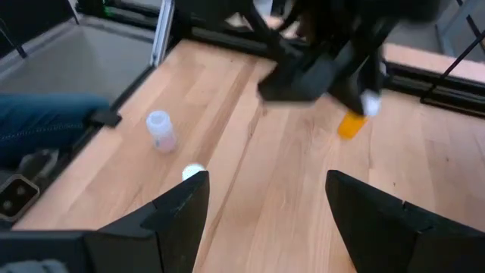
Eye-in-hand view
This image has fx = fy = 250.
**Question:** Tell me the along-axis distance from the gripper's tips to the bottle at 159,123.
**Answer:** Around 216 mm to go.

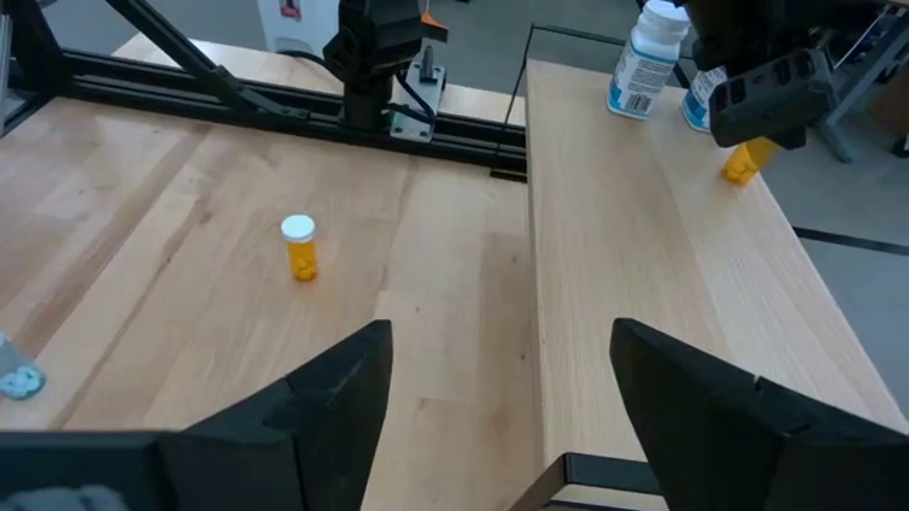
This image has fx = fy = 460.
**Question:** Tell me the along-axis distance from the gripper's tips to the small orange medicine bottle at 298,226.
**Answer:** Around 264 mm to go.

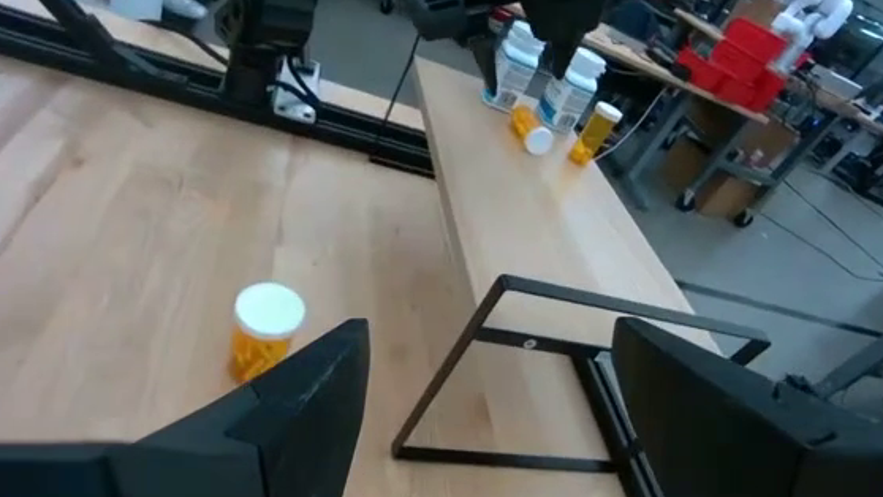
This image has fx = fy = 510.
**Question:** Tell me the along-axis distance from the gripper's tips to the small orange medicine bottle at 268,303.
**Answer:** Around 209 mm to go.

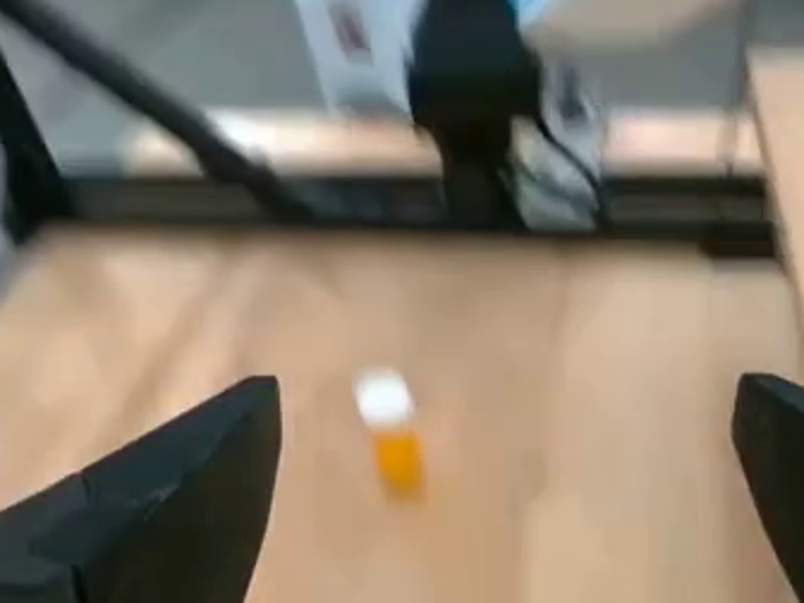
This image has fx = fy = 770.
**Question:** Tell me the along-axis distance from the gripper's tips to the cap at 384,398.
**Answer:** Around 233 mm to go.

